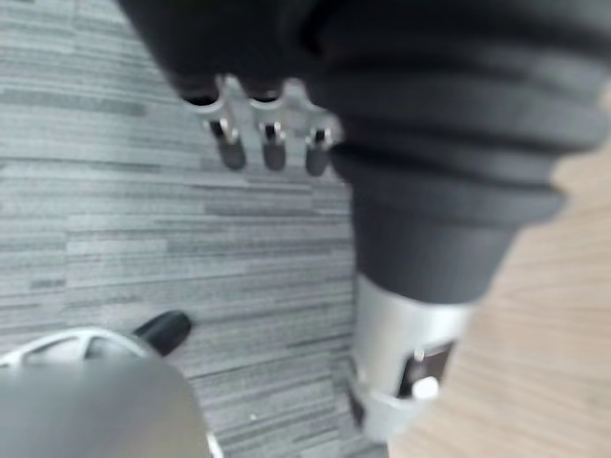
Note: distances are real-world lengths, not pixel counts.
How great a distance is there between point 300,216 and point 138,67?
0.435 meters

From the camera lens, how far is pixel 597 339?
28.8 cm

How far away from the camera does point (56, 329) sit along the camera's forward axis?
1.468ft

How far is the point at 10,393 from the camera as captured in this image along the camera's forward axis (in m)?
0.170

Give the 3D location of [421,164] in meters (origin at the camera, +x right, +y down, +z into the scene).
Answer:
(0.017, -0.011, 0.045)

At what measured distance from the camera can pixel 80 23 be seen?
54.5 cm

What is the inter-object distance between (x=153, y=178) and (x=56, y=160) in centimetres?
14.7

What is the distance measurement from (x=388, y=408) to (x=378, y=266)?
0.177 ft

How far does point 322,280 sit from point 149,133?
1.500 feet

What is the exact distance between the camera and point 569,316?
0.308 metres

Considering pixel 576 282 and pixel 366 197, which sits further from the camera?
pixel 576 282

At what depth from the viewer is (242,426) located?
0.529m

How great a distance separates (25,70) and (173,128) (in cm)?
25.0

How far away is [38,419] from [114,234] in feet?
1.366

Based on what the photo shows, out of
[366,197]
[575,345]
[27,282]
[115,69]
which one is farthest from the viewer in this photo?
[115,69]

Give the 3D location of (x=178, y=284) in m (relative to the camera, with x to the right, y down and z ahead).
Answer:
(-0.249, 0.088, 0.530)

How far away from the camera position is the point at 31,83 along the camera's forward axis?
0.495m

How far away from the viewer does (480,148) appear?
0.042 m

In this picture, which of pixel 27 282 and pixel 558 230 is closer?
pixel 558 230

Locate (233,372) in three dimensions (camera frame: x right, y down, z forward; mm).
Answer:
(-150, 254, 540)

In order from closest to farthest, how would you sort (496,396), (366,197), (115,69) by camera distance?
(366,197) → (496,396) → (115,69)

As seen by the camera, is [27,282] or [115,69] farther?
[115,69]

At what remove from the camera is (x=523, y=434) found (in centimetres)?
35.6
